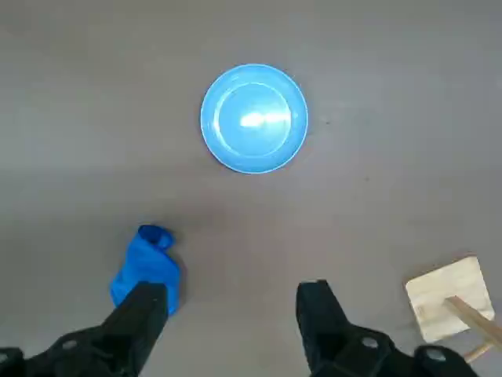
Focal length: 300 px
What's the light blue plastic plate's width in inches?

7.8

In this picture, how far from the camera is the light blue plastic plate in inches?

22.5

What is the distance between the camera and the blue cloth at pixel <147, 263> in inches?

22.9

